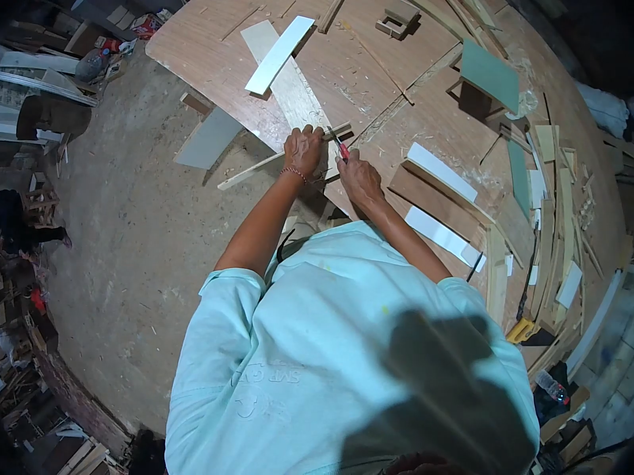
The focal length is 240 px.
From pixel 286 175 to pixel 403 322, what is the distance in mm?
302

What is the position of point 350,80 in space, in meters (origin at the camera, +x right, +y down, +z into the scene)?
(0.080, -0.370, 0.483)

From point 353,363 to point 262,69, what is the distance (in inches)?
23.48

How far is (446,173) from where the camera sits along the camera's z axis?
487 millimetres

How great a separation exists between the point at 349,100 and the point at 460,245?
0.43m

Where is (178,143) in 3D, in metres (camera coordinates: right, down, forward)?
(-0.860, -0.595, 1.265)

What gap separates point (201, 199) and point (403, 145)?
46.74 inches

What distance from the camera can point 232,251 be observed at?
0.31 metres

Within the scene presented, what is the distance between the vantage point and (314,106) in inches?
18.85

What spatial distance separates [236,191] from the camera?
1.29m

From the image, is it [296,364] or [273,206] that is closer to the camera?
[296,364]

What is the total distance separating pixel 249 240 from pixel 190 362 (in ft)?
0.59

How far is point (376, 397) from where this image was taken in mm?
161

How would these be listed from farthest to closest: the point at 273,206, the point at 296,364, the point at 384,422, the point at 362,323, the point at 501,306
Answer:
the point at 501,306
the point at 273,206
the point at 362,323
the point at 296,364
the point at 384,422

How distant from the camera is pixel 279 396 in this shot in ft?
0.52

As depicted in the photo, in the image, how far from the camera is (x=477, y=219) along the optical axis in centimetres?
51.3

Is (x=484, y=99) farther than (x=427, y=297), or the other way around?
(x=484, y=99)

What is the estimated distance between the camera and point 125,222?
1407 mm

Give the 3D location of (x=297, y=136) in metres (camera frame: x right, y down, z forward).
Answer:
(-0.037, -0.191, 0.433)

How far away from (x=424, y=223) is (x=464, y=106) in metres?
0.34

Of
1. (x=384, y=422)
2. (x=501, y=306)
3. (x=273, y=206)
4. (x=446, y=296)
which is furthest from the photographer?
(x=501, y=306)

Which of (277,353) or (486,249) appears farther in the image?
(486,249)

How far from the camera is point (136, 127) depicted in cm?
127.9
